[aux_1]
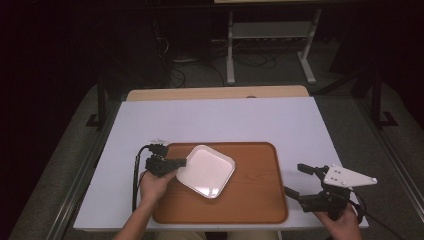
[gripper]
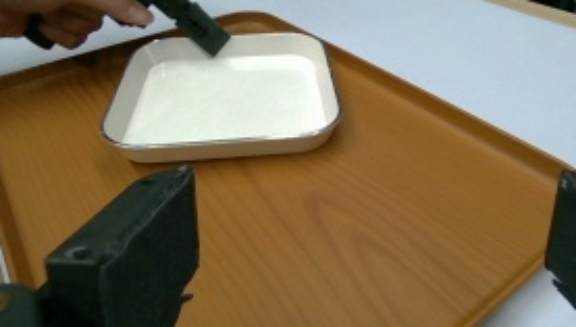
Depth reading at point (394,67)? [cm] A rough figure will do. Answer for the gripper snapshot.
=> about 38 cm
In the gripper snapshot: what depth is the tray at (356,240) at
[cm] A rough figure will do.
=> about 23 cm
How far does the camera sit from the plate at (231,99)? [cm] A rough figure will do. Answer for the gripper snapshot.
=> about 35 cm
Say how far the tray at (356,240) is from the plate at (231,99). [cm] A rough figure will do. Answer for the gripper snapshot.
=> about 17 cm
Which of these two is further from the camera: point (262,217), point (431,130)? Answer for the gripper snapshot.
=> point (431,130)
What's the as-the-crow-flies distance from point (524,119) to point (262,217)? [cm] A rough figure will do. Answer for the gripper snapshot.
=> about 20 cm
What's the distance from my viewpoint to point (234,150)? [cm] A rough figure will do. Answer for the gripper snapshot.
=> about 28 cm
